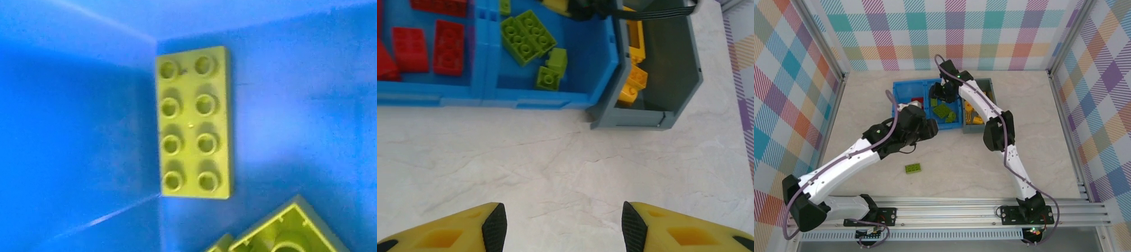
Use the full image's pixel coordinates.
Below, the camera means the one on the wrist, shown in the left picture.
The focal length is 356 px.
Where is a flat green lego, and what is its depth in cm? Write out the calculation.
Position in the image: (195, 123)
Opposite edges: (190, 51), (199, 198)
Size in the image = sqrt((199 - 190)^2 + (198 - 51)^2) = 147 px
Actual size ≈ 6.3 cm
Distance = focal length * actual size / size in the image = 356 * 6.3 / 147 = 15.3 cm
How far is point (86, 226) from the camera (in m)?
0.127
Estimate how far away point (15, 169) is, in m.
0.099
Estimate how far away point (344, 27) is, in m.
0.128
